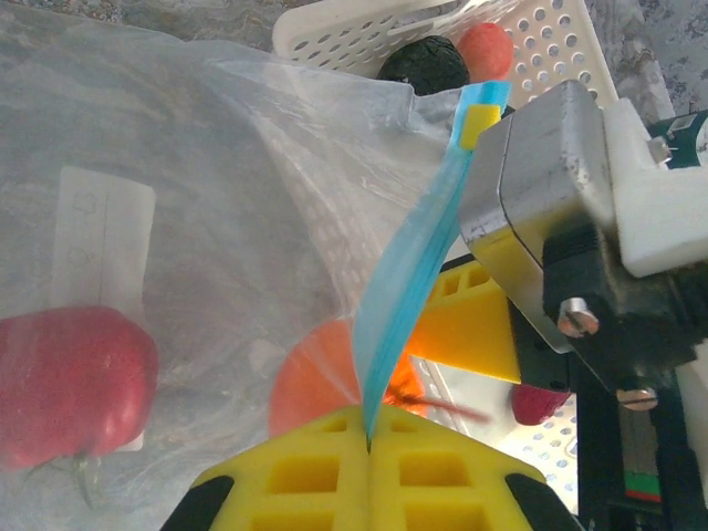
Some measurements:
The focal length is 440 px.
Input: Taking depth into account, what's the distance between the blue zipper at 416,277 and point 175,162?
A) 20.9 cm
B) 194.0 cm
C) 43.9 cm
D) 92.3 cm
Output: A) 20.9 cm
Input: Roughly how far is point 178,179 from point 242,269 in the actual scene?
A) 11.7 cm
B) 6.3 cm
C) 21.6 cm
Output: B) 6.3 cm
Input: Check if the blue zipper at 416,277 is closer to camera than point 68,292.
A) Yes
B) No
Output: A) Yes
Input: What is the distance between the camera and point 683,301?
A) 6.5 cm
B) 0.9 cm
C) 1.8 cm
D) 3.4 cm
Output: A) 6.5 cm
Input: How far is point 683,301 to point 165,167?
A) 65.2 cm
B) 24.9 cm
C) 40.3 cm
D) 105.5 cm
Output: B) 24.9 cm
